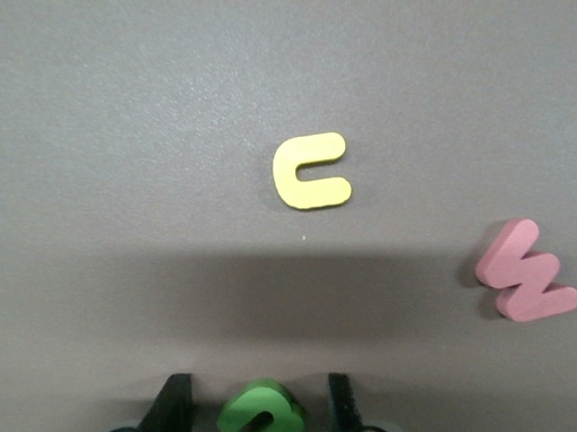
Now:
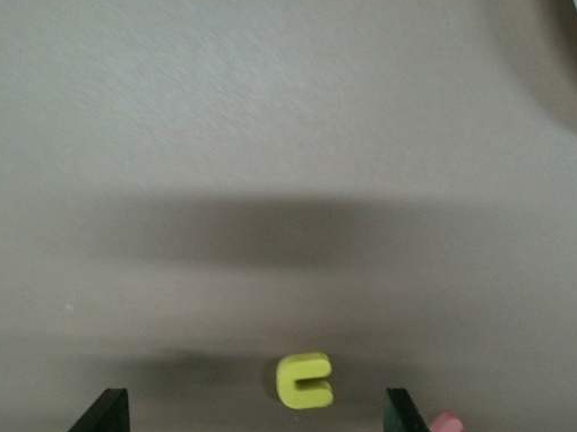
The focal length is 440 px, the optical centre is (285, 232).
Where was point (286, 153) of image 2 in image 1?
out of view
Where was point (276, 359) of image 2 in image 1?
[271, 147]
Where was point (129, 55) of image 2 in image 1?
out of view
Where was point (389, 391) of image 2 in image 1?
on the gripper
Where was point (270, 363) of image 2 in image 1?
[263, 154]
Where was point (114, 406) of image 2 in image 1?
on the gripper
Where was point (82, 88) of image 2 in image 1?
out of view
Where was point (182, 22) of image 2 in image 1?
out of view
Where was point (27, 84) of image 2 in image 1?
out of view
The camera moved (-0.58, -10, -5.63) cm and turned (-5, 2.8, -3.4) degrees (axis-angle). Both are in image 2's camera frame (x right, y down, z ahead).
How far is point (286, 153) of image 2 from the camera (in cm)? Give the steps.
In image 1: out of view, so can't triangulate
Depth: about 18.5 cm
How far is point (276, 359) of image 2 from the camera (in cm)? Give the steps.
In image 1: (271, 147)
Lens distortion: small
With the camera's turn undone = (271, 147) rotated by (5, -2.8, 3.4) degrees = (255, 105)
Disparity in y = 105 - 359 = -254 px
Pixels from centre = 105 - 232 = -127 px
Depth = (focal length * move down - pixels from centre * move ahead) / disparity = (440 * (-10) - (-127) * (-5.63)) / (-254) = (-4400 - 715.01) / (-254) = -5115.01 / (-254) = 20.1 cm
